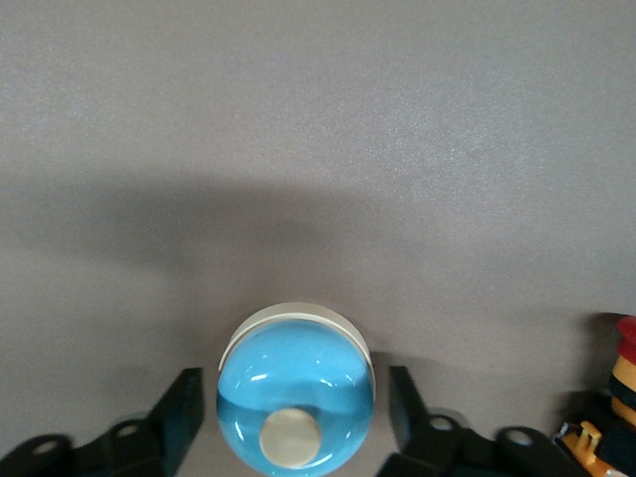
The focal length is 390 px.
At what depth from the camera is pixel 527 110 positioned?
0.472 feet

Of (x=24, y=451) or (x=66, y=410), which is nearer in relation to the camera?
(x=24, y=451)

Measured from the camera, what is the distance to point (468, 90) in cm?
14.3

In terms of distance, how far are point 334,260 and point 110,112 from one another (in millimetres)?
102

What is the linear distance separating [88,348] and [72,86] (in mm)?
103

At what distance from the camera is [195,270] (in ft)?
0.501

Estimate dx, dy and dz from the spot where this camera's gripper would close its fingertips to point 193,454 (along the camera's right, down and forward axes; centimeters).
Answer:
(-4.4, 3.3, 0.0)

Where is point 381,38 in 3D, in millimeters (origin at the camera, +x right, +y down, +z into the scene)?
(22, -74, 139)

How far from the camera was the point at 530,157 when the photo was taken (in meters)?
0.147

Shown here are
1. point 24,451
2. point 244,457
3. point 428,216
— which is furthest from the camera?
point 428,216

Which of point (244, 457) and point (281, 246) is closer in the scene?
point (244, 457)

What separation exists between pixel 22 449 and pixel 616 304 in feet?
0.680

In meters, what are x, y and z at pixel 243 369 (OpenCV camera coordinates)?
(-0.025, 0.043, 0.127)

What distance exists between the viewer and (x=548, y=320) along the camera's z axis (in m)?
0.156

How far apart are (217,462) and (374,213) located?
0.126 metres

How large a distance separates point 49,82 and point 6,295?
0.086 metres

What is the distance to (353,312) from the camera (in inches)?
6.12

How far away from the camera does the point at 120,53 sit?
5.55 inches

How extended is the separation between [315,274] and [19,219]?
118mm

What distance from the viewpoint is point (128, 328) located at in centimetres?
15.6

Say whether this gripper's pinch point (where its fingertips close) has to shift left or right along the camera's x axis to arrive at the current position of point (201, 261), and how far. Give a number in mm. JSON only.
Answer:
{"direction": "left", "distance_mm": 36}

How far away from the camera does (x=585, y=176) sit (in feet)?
0.485

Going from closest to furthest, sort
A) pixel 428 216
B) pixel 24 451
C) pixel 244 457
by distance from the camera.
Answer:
pixel 24 451
pixel 244 457
pixel 428 216

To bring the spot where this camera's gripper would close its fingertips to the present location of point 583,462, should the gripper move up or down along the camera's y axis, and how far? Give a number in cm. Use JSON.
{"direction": "down", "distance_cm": 2.5}

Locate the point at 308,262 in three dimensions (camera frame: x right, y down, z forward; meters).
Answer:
(-0.005, 0.009, 0.152)

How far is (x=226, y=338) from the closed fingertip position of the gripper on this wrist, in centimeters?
3.5

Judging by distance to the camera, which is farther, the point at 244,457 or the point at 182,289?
the point at 182,289
